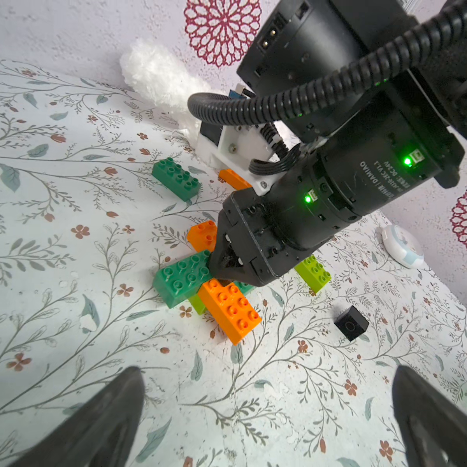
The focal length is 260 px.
Distance from the jaw tips to the spare lime brick at (313, 273) along the approach axis? [cm] Digits only.
=> 25.6
How far do I need to slide sideways to line up with the spare lime brick at (313, 273)? [cm] Digits only. Use signs: + is right.
=> 6.0
